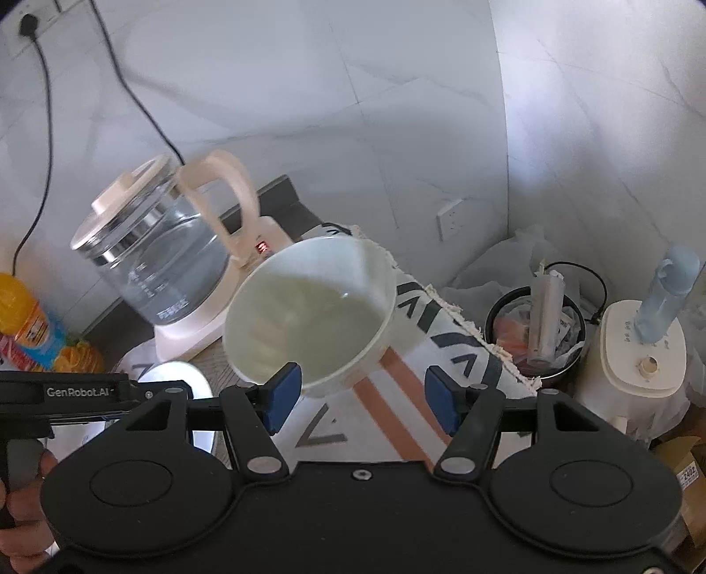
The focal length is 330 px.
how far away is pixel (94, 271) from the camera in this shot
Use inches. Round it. 15 in
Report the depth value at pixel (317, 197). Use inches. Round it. 21 in
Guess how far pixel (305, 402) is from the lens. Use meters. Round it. 0.28 m
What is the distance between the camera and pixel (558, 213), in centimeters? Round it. 70 cm
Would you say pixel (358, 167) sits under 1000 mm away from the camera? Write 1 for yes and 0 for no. 1
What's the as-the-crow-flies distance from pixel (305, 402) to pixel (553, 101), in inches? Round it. 28 in
